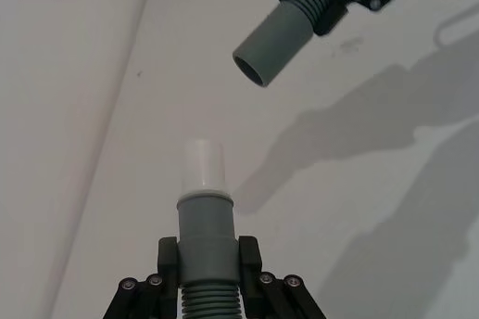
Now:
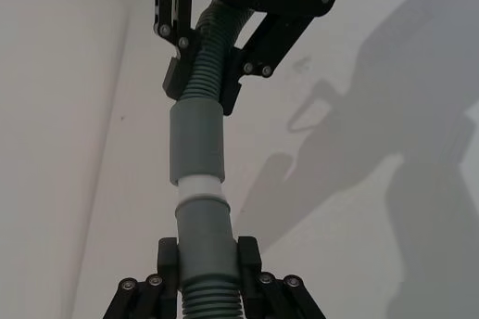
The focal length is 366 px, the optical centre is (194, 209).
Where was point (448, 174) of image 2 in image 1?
out of view
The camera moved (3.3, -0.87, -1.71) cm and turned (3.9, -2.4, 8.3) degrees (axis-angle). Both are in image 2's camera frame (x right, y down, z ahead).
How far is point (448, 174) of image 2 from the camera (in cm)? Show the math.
Match in image 1: out of view, so can't triangulate
Depth by eye ≈ 23.8 cm
